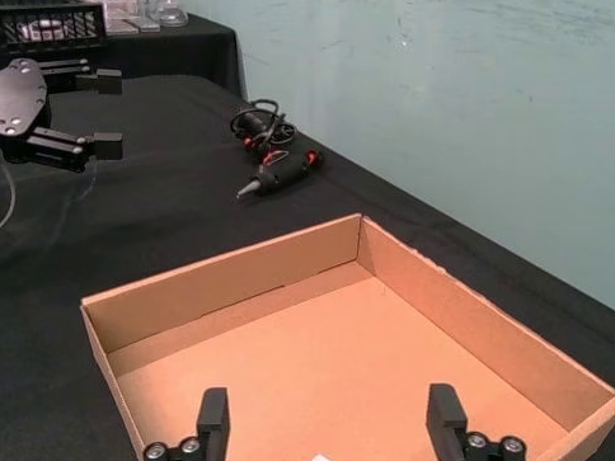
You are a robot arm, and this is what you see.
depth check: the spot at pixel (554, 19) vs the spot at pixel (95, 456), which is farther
The spot at pixel (554, 19).

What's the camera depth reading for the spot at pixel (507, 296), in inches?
14 in.

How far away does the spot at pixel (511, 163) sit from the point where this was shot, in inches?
28 in.

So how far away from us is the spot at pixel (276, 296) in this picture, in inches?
14 in.

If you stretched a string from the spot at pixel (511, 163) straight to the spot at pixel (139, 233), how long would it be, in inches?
21 in.

